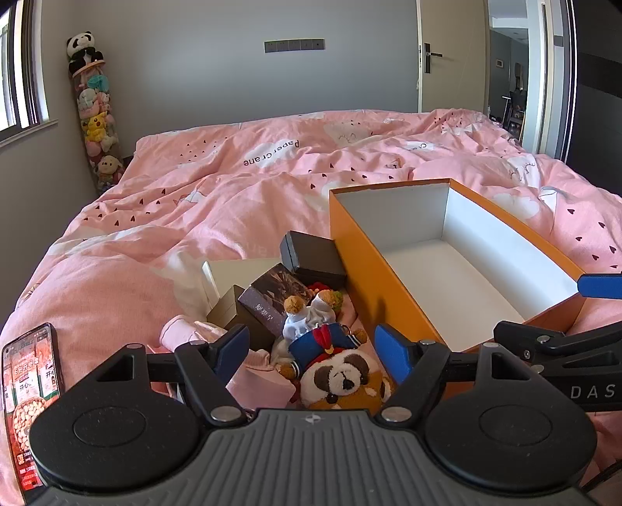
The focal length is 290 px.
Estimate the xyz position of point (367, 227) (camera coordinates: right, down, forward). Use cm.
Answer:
(8.5, -5.1, 44.0)

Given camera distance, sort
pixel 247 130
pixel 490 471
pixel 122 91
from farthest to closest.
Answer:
pixel 122 91
pixel 247 130
pixel 490 471

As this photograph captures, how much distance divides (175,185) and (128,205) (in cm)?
13.7

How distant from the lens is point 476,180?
0.514m

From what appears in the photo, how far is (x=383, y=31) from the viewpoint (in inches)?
64.48

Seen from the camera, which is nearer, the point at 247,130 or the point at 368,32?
the point at 247,130

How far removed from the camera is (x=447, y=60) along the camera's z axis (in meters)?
1.717

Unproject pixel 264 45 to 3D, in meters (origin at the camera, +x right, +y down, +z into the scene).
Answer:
(-0.331, -1.493, 1.602)

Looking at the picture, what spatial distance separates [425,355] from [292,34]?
221.1 cm

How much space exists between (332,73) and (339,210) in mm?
1939

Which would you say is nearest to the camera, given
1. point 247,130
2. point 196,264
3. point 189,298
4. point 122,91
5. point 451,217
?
point 189,298

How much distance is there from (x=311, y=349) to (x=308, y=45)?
7.011 feet

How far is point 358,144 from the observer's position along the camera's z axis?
3.114 ft

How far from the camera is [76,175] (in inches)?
55.39

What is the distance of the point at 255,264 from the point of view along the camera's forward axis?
0.366m

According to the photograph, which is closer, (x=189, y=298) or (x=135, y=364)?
(x=135, y=364)

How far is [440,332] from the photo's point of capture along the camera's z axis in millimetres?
327

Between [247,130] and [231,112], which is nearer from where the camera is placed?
[247,130]

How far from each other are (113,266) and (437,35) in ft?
8.146

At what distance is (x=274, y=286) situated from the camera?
0.298m

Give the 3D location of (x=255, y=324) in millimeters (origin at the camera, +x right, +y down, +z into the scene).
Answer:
(-55, 61, 274)

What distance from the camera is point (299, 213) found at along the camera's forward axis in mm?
502

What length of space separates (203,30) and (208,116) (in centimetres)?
66.6
